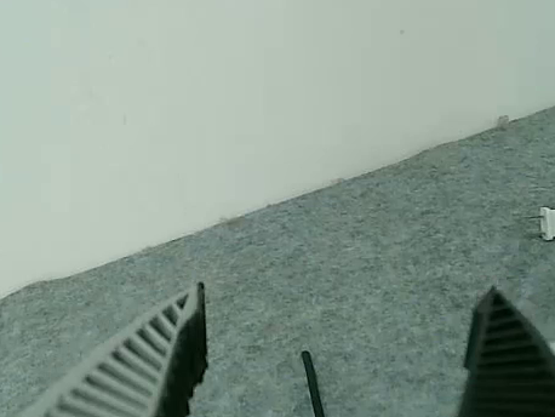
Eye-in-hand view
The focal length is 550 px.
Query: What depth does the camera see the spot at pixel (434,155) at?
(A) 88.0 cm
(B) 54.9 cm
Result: (B) 54.9 cm
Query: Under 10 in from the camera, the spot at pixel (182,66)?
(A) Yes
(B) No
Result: (B) No
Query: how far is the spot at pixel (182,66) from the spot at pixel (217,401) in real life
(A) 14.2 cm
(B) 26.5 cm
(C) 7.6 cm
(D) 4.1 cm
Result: (B) 26.5 cm
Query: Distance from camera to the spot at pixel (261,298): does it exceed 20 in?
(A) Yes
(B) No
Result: (B) No
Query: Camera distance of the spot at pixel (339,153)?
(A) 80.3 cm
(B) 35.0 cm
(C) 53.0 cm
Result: (C) 53.0 cm
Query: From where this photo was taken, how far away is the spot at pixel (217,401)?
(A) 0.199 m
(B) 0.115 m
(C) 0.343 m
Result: (C) 0.343 m
